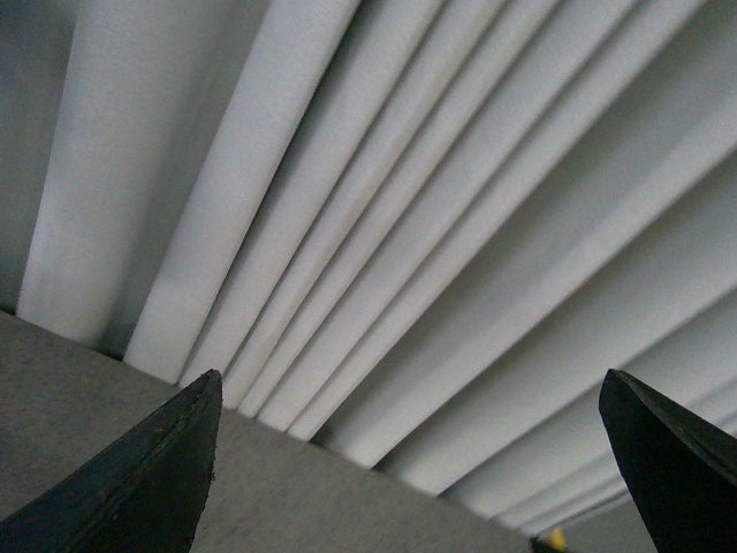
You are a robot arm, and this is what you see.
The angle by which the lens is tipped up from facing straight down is 60 degrees.
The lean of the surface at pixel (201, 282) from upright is 5 degrees.
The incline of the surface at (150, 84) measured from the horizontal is 89 degrees.
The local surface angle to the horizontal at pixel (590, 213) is 89 degrees.
